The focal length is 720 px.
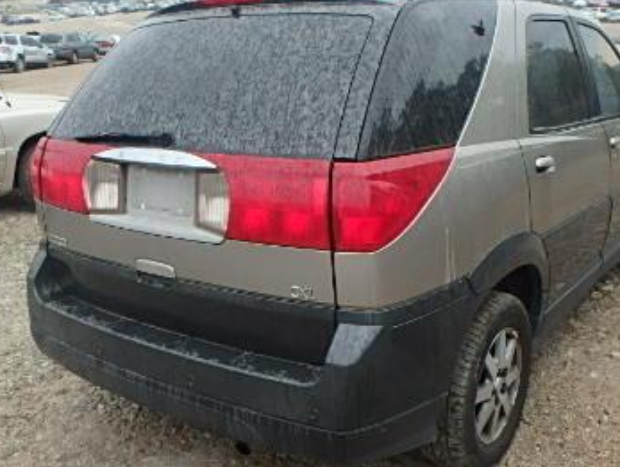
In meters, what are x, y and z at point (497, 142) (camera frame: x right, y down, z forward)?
(0.67, -0.33, 2.61)

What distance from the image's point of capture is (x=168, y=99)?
2.53 meters

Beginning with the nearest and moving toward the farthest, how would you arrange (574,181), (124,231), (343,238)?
(343,238) → (124,231) → (574,181)

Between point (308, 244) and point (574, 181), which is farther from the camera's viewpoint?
point (574, 181)

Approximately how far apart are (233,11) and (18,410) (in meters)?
2.09

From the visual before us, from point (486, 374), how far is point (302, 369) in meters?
0.81

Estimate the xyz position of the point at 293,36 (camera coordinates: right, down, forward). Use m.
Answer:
(-0.05, -0.64, 2.38)

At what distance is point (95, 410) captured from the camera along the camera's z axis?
131 inches

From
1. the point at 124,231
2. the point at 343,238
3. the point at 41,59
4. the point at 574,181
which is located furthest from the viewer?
the point at 41,59

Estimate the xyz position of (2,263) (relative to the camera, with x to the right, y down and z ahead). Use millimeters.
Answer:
(-2300, 232, 5441)

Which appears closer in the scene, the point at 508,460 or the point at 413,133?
the point at 413,133

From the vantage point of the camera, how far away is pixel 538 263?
9.42 feet

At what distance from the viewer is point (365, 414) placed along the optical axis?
214cm

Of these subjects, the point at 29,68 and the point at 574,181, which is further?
the point at 29,68

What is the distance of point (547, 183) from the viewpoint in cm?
293

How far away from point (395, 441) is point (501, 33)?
1.61 meters

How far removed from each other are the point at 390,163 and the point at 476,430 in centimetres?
110

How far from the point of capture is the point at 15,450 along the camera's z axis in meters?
3.06

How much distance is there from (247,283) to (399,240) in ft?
1.62

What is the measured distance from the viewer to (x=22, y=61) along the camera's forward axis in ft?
94.2

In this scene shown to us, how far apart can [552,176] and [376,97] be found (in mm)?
1160

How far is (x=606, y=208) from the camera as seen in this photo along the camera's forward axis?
369 centimetres

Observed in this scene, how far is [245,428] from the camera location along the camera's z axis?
2.28 m
